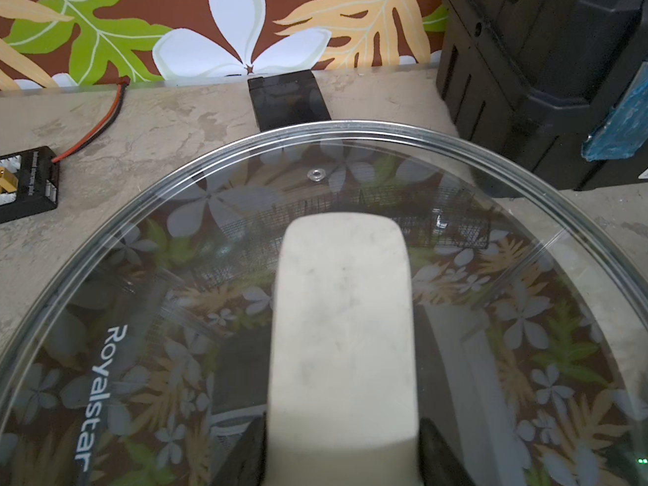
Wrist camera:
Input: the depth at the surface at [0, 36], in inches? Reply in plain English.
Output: 16.5 inches from the camera.
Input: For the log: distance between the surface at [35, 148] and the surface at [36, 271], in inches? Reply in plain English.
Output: The distance is about 5.1 inches.
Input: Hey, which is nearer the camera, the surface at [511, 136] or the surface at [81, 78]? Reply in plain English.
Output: The surface at [511, 136], by the look of it.
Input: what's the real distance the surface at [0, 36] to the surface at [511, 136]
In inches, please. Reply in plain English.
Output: Estimated: 22.4 inches.
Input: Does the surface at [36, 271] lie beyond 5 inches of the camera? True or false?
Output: true
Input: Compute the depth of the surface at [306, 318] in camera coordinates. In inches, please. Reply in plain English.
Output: The camera is 3.5 inches from the surface at [306, 318].
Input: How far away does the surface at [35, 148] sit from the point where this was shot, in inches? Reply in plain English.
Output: It's roughly 14.0 inches from the lens.
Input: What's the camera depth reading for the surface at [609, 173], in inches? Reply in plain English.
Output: 11.9 inches from the camera.
